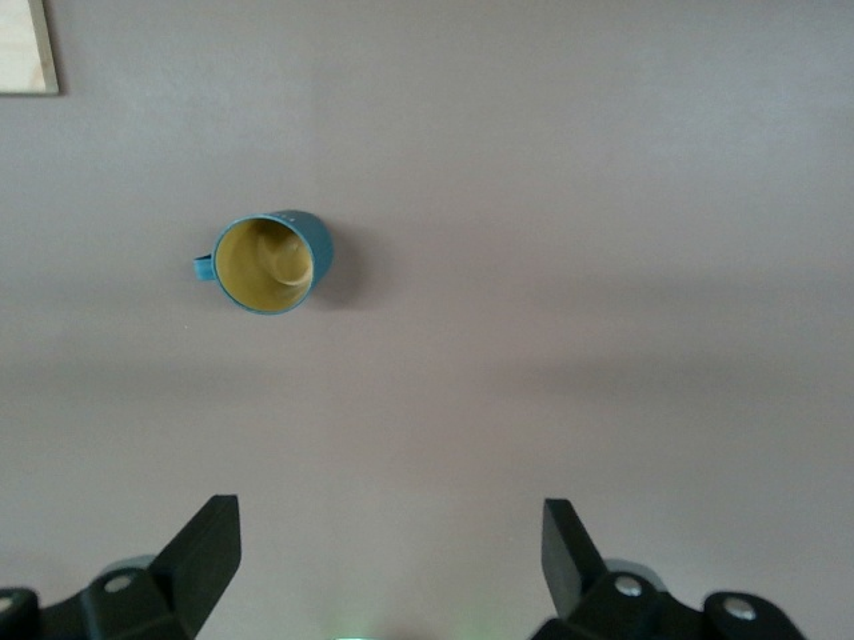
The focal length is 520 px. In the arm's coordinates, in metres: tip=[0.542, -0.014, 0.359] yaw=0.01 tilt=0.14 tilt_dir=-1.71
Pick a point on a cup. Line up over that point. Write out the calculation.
Cup: at (268, 259)
Spot straight below the gripper: (422, 289)
Offset right in the image ≈ -0.150 m
Offset up in the image ≈ 0.032 m
Image right, in the arm's axes = (cos(yaw), sin(yaw)) = (cos(0.01), sin(0.01)) = (1.000, 0.010)
Image up, in the arm's axes = (-sin(yaw), cos(yaw)) = (-0.010, 1.000)
Move = offset right × image right + offset up × image up = -0.150 × (1.000, 0.010) + 0.032 × (-0.010, 1.000) = (-0.150, 0.030) m
Goal = tip + move = (0.542, -0.014) + (-0.150, 0.030) = (0.392, 0.016) m
Distance to move = √((-0.150)² + 0.030²) = 0.153 m
Lined up to begin with (within 0.02 m)? 0.153 ≥ 0.02, so no
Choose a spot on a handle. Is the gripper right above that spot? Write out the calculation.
Handle: at (203, 266)
Spot straight below the gripper: (422, 289)
Offset right in the image ≈ -0.180 m
Offset up in the image ≈ 0.039 m
Image right, in the arm's axes = (cos(yaw), sin(yaw)) = (cos(0.01), sin(0.01)) = (1.000, 0.010)
Image up, in the arm's axes = (-sin(yaw), cos(yaw)) = (-0.010, 1.000)
Move = offset right × image right + offset up × image up = -0.180 × (1.000, 0.010) + 0.039 × (-0.010, 1.000) = (-0.180, 0.037) m
Goal = tip + move = (0.542, -0.014) + (-0.180, 0.037) = (0.362, 0.023) m
Distance to move = √((-0.180)² + 0.037²) = 0.184 m
Lined up (within 0.02 m)? 0.184 ≥ 0.02, so no
